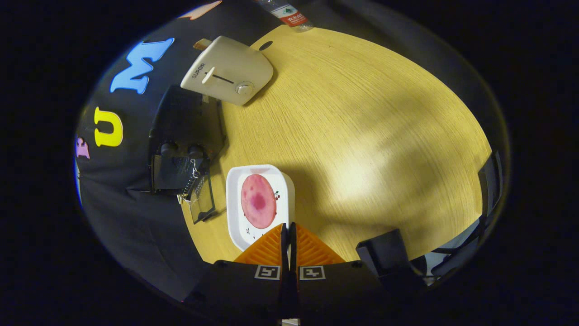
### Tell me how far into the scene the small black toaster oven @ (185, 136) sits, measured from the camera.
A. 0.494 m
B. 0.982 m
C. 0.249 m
C

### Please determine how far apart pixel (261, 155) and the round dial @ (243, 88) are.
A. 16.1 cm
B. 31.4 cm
A

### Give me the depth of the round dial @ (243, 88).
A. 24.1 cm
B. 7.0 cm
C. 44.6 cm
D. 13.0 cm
A

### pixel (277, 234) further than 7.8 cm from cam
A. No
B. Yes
B

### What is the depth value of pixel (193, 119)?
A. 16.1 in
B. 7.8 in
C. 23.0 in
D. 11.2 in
D

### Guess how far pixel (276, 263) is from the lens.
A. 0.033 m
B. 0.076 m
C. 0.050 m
B

